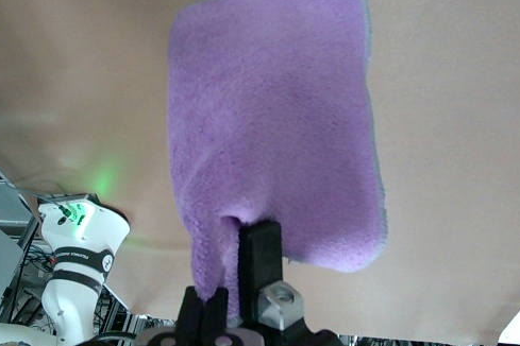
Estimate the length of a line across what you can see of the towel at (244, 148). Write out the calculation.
Physical size ≈ 9.4 cm
Opposite edges: (170, 155), (373, 138)
Apparent size = √((373 − 170)² + (155 − 138)²) = 204 px
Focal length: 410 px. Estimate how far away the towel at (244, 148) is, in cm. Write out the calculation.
Distance from the camera = focal length × physical size ÷ apparent size = 410 × 9.4 ÷ 204 = 18.9 cm
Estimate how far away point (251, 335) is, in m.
0.136
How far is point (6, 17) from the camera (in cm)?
57.5
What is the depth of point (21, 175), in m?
0.889
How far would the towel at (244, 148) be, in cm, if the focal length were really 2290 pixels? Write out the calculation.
Distance from the camera = focal length × physical size ÷ apparent size = 2290 × 9.4 ÷ 204 = 105.5 cm
